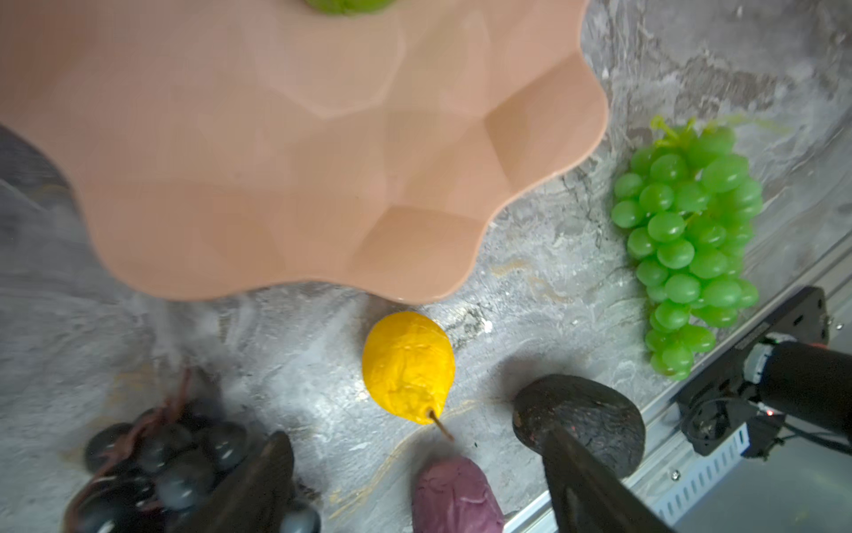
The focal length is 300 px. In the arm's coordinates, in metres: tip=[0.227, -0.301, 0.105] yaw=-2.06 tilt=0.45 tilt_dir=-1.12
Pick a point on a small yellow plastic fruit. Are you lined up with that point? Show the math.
Small yellow plastic fruit: pixel (409, 361)
Where the gripper would land: (384, 375)
Error right in the image ~ 0.012 m
Error up in the image ~ 0.007 m
Image right, in the arm's axes = (cos(yaw), sin(yaw)) = (cos(-2.06), sin(-2.06)) = (-0.470, -0.883)
Image up, in the arm's axes = (-sin(yaw), cos(yaw)) = (0.883, -0.470)
Move = error right * image right + error up * image up = 0.012 * (-0.470, -0.883) + 0.007 * (0.883, -0.470) = (0.001, -0.014) m
Goal = tip + move = (0.227, -0.301) + (0.001, -0.014) = (0.228, -0.315) m
Distance to move = sqrt(0.001**2 + (-0.014)**2) = 0.014 m
Lined up (within 0.02 m)? 0.014 < 0.02, so yes
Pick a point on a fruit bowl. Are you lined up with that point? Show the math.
Fruit bowl: pixel (270, 143)
Where the gripper would land: (384, 375)
Error right in the image ~ -0.049 m
Error up in the image ~ 0.104 m
Image right, in the arm's axes = (cos(yaw), sin(yaw)) = (cos(-2.06), sin(-2.06)) = (-0.470, -0.883)
Image up, in the arm's axes = (-sin(yaw), cos(yaw)) = (0.883, -0.470)
Move = error right * image right + error up * image up = -0.049 * (-0.470, -0.883) + 0.104 * (0.883, -0.470) = (0.115, -0.006) m
Goal = tip + move = (0.227, -0.301) + (0.115, -0.006) = (0.342, -0.307) m
Distance to move = sqrt(0.115**2 + (-0.006)**2) = 0.115 m
Lined up (within 0.02 m)? 0.115 >= 0.02, so no
